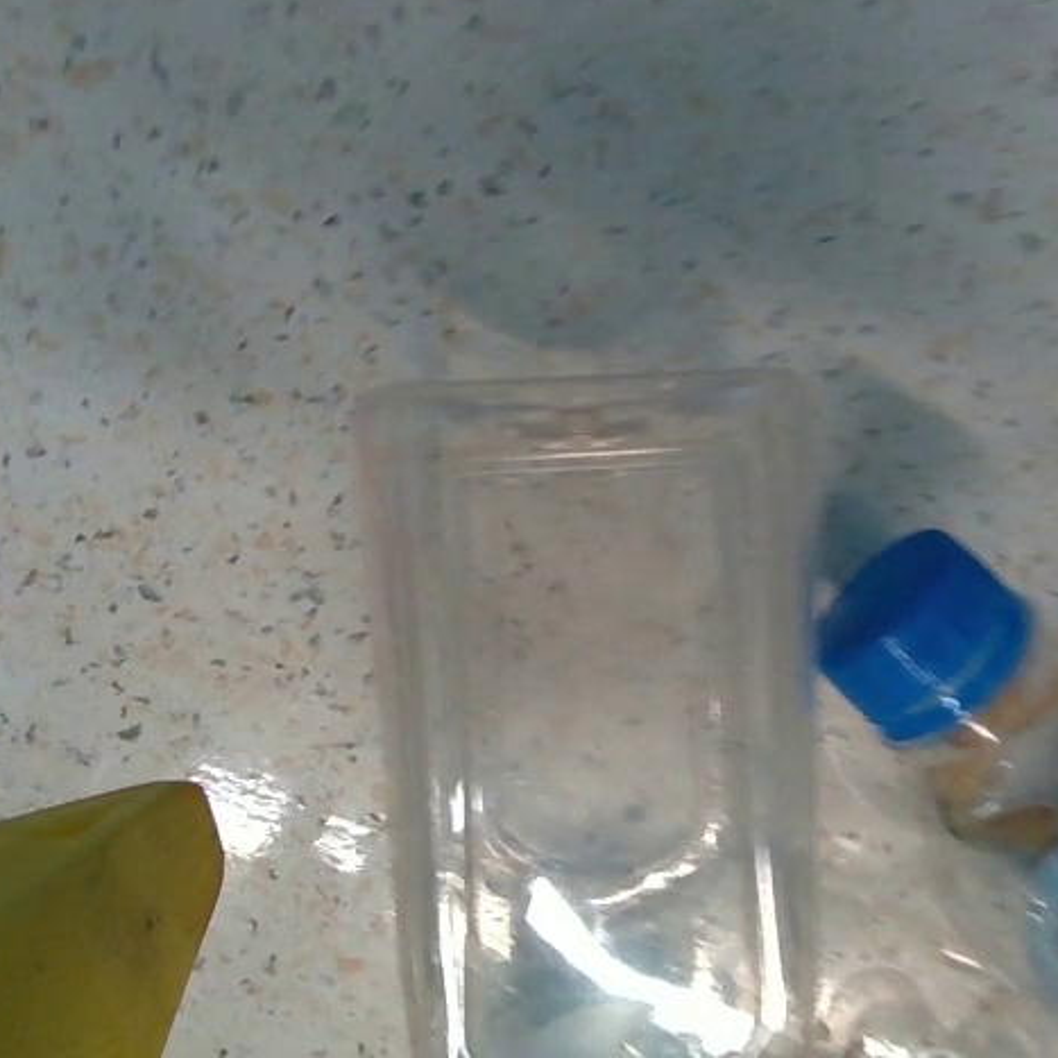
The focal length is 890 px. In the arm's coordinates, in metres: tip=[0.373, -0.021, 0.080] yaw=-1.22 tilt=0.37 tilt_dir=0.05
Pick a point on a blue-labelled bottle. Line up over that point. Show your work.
Blue-labelled bottle: pixel (1022, 717)
Where the gripper would land: (599, 659)
Gap right in the picture ≈ 0.080 m
Gap up in the picture ≈ -0.013 m
Picture right, in the arm's axes = (cos(yaw), sin(yaw)) = (cos(-1.22), sin(-1.22)) = (0.344, -0.939)
Picture up, in the arm's axes = (-sin(yaw), cos(yaw)) = (0.939, 0.344)
Move = gap right × picture right + gap up × picture up = 0.080 × (0.344, -0.939) + (-0.013) × (0.939, 0.344) = (0.015, -0.080) m
New position = tip + move = (0.373, -0.021) + (0.015, -0.080) = (0.388, -0.101) m
Length of the move = √(0.015² + (-0.080)²) = 0.081 m
Already lined up (within 0.02 m)? 0.081 ≥ 0.02, so no
